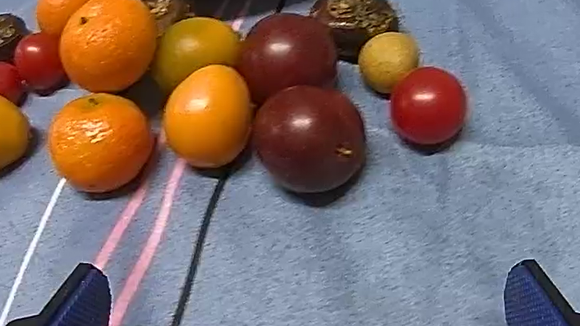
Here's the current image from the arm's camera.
Which direction, left or right, would the red tomato at (428, 101) need to go to end up on the other side of the orange at (98, 137) as seen by the camera? Return JSON. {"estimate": "left"}
Were the wrist camera rolled upside down about its lens axis, would the orange at (98, 137) show up to the right or left of the red tomato at (428, 101)? Return JSON. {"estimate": "right"}
